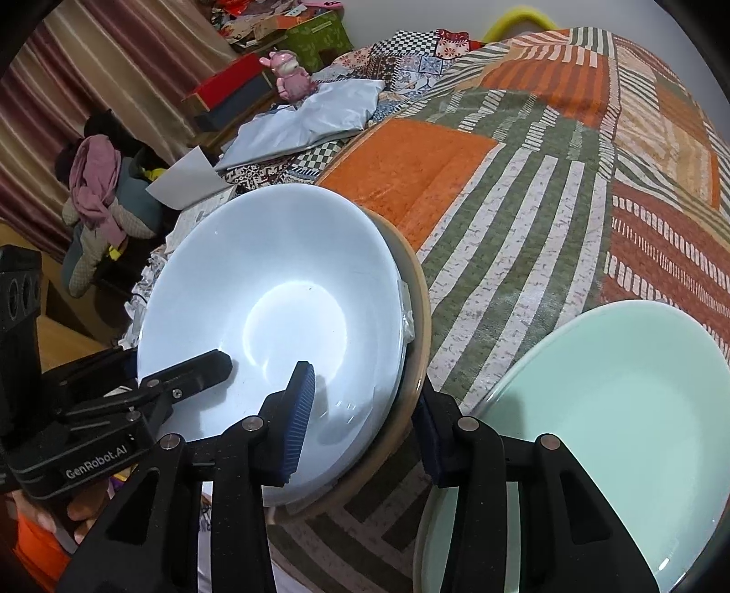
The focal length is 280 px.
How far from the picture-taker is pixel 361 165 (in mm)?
219

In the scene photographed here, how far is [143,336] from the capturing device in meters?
0.127

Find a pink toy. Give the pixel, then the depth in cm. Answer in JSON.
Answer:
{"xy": [292, 75], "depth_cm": 66.4}

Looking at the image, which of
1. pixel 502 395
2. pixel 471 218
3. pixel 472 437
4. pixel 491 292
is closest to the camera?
pixel 472 437

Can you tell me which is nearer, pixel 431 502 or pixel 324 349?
pixel 431 502

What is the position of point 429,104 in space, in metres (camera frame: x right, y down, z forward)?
(0.080, -0.219, 0.248)

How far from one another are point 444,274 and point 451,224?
3.8 cm

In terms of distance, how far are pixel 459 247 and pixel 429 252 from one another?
1.8 centimetres

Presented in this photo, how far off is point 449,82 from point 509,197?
373 millimetres

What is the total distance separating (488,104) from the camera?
0.732 ft

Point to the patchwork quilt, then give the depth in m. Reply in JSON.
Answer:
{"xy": [502, 205], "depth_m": 0.158}

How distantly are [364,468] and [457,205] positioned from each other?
0.526 feet

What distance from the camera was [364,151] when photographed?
0.752ft

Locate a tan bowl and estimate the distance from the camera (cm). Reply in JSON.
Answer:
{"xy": [417, 319], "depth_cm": 9.5}

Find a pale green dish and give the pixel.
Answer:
(616, 411)

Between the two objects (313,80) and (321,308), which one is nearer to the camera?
(321,308)

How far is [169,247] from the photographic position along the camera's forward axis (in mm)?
565

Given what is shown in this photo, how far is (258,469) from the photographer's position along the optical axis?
2.44 inches

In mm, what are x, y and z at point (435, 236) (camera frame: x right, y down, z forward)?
(48, -40, 162)

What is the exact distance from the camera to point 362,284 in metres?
0.124

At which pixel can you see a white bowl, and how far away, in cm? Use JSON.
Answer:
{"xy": [273, 292], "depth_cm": 16.0}

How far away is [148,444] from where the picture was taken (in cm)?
7.7
